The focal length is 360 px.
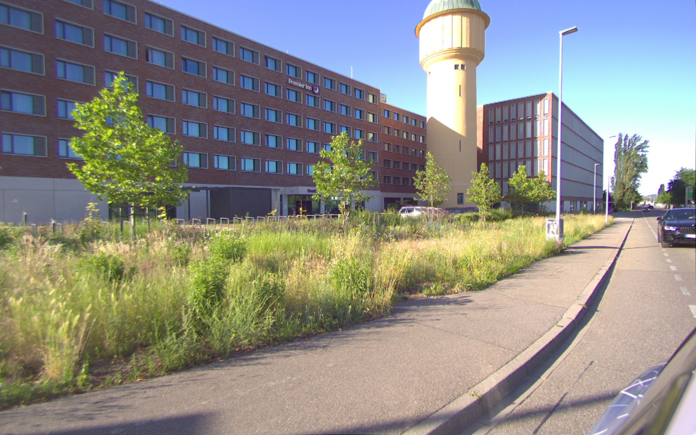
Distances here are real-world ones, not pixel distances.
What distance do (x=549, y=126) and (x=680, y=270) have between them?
203 feet

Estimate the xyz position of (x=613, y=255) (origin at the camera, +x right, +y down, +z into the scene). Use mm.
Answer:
(9632, 1432, 12819)

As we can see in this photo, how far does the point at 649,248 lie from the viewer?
15.2m

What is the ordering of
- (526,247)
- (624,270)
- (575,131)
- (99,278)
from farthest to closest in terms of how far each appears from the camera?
(575,131)
(526,247)
(624,270)
(99,278)

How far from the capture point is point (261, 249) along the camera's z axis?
8.12 metres

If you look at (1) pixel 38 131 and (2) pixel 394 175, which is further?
(2) pixel 394 175

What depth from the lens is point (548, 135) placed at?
6300 centimetres

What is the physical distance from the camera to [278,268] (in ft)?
22.7

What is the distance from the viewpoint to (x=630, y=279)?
27.5ft

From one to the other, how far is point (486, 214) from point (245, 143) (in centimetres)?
2649

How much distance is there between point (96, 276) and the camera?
164 inches

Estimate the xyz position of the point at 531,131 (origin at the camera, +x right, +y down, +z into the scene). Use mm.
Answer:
(34018, -14122, 64864)

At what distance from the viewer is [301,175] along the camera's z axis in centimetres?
4677

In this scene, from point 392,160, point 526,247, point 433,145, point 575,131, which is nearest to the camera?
point 526,247

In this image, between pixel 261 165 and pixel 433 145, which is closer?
pixel 261 165

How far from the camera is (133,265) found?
635cm

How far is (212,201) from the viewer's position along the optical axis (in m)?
33.2

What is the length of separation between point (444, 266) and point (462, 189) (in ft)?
177

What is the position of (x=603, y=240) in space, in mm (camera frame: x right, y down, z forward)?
(12953, 1324, 17921)

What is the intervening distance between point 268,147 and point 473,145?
37.0 meters

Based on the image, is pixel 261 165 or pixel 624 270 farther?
pixel 261 165

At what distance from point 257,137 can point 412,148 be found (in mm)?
40511

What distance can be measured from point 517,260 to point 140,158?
11.6 meters
